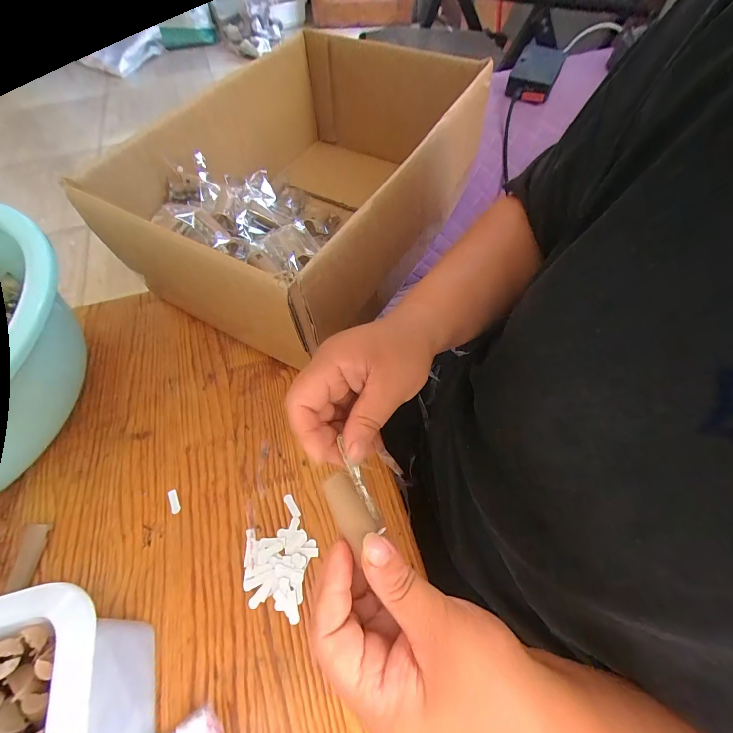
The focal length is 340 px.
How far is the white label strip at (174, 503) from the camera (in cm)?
32.0
